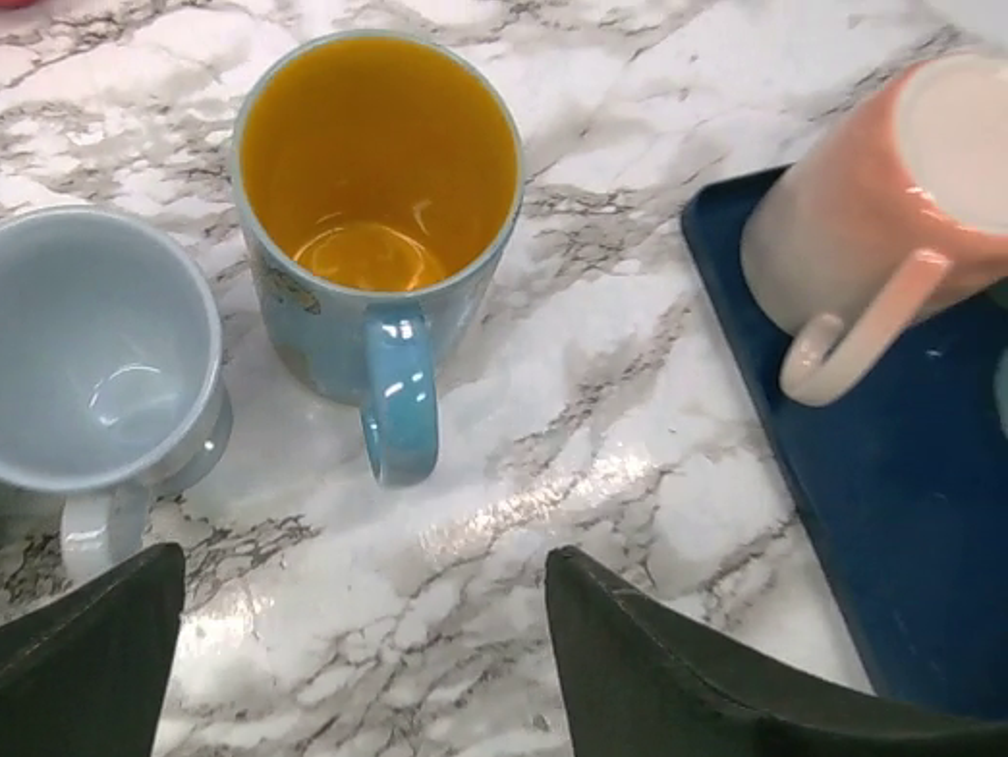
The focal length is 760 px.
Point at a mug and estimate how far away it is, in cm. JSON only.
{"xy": [881, 230], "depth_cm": 26.8}
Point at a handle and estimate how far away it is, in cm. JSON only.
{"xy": [829, 360], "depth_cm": 29.1}
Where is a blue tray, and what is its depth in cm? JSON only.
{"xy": [895, 470], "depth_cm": 33.2}
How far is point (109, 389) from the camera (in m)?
0.288
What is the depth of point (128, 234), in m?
0.227
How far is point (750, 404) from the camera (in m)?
0.333
